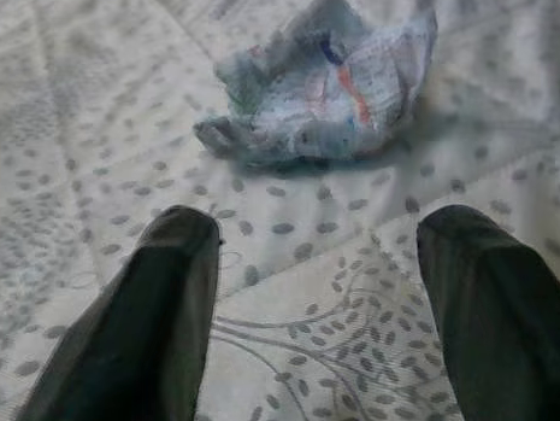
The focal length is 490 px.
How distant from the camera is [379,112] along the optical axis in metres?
0.200

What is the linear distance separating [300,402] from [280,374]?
10 millimetres

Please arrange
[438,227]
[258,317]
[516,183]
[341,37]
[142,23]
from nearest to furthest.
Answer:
[438,227] → [258,317] → [516,183] → [341,37] → [142,23]

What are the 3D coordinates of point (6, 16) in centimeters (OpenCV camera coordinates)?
(-23.5, -16.7, 41.6)

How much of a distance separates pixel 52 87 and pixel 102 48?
0.048m

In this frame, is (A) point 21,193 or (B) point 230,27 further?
(B) point 230,27

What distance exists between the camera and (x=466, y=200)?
18.2 cm

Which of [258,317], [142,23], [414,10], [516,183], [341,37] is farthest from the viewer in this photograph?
[142,23]

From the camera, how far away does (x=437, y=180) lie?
19.2 centimetres

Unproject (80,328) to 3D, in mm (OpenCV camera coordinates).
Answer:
(-27, 16, 67)

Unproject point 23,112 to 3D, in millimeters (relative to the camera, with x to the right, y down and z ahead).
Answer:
(-152, -58, 289)

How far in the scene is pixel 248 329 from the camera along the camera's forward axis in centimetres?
15.7

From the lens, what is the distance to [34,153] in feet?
0.836

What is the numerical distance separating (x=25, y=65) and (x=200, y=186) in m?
0.207

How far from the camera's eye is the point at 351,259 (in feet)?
0.559

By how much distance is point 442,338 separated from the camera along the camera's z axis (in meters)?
0.100

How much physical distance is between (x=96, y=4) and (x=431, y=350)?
15.14 inches

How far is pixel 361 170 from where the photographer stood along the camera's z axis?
0.668 ft

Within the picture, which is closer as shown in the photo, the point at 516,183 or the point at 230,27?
the point at 516,183

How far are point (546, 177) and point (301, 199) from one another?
94 millimetres

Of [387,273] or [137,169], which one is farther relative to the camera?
[137,169]

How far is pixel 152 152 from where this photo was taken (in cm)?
23.8

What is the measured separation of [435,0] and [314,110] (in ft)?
0.495
